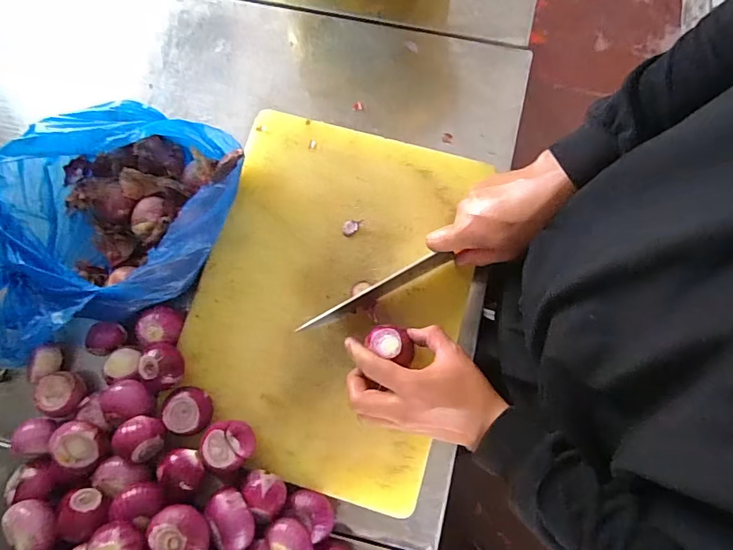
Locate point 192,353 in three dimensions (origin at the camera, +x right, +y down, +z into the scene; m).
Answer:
(-0.195, 0.088, 0.513)

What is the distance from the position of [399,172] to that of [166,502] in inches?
16.77

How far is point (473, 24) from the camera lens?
600 millimetres

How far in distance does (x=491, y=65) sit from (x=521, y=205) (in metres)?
0.262

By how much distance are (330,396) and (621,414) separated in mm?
282

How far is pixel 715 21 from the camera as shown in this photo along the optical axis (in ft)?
1.145

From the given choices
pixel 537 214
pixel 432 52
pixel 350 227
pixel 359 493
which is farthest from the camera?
pixel 432 52

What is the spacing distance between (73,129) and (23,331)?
231 millimetres

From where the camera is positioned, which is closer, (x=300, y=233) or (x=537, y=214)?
(x=537, y=214)

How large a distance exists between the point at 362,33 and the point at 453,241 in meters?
0.328

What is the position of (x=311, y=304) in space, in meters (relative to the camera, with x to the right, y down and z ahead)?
(-0.063, 0.034, 0.529)

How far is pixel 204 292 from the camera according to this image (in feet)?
1.730

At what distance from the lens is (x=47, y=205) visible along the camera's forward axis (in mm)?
555

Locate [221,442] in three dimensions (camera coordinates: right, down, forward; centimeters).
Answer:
(-14.7, 16.9, 46.4)

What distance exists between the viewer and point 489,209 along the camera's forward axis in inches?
17.41

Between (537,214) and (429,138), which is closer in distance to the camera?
(537,214)

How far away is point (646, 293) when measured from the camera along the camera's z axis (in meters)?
0.266

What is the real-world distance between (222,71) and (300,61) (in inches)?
4.05

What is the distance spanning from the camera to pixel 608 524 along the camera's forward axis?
13.53 inches

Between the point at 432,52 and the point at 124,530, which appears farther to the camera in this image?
the point at 432,52

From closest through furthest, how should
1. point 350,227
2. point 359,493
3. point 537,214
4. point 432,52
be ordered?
point 537,214, point 359,493, point 350,227, point 432,52

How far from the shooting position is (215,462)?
461 millimetres

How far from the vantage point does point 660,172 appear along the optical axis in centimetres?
28.2
